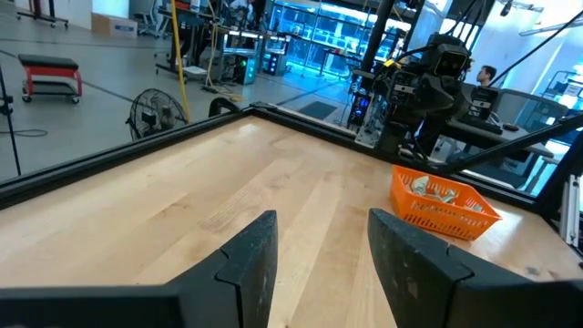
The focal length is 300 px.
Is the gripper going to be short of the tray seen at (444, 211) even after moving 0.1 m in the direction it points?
yes
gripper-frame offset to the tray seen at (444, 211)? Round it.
You'd move 0.22 m right, 0.16 m down and 0.30 m forward.
